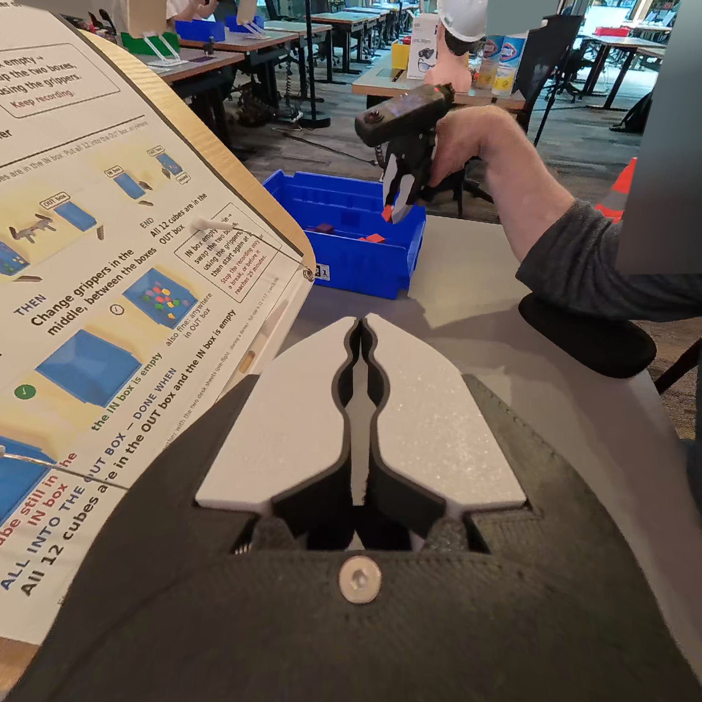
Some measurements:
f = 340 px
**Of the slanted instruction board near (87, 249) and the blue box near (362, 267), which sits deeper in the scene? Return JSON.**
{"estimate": "blue box"}

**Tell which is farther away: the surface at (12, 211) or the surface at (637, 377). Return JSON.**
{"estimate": "surface at (637, 377)"}

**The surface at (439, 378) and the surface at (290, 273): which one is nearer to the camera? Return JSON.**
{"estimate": "surface at (439, 378)"}

